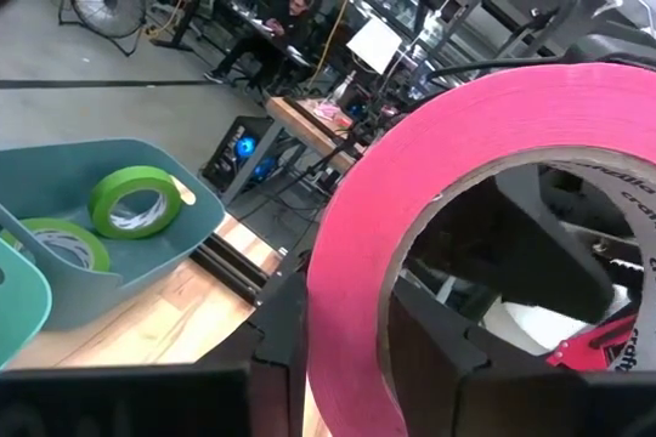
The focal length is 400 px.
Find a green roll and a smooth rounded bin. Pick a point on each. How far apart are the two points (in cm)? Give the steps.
Green roll: at (136, 222), depth ≈ 57.5 cm
Smooth rounded bin: at (34, 181), depth ≈ 45.8 cm
Offset in the image plane ≈ 8.4 cm
Depth offset = 57.5 - 45.8 = 11.7 cm
Total distance = √(offset in the image plane² + depth offset²) = √(8.4² + 11.7²) = 14.4 cm
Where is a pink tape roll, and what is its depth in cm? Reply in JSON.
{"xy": [538, 109], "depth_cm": 8.8}
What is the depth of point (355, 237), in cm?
9.4
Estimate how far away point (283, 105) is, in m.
1.835
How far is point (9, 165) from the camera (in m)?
0.415
